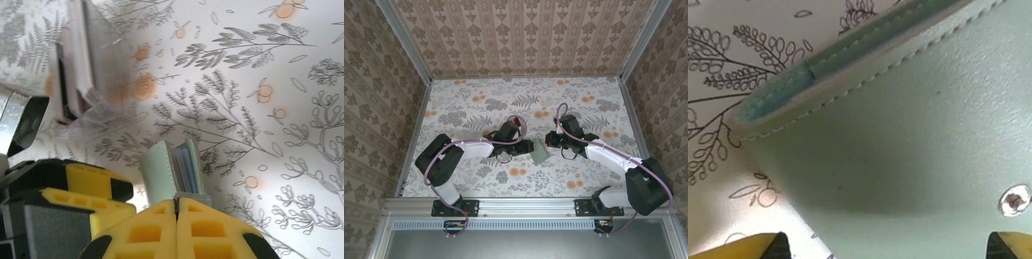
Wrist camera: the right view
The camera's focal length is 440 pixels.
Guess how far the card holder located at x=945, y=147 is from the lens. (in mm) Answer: 99 mm.
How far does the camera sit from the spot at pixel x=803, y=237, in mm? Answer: 122 mm.
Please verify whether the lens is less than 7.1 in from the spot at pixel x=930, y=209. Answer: Yes.
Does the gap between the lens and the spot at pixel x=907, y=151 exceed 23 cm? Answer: No.
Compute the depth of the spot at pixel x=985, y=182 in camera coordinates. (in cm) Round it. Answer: 11 cm.
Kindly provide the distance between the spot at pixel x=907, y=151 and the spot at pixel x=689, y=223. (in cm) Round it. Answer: 5 cm.
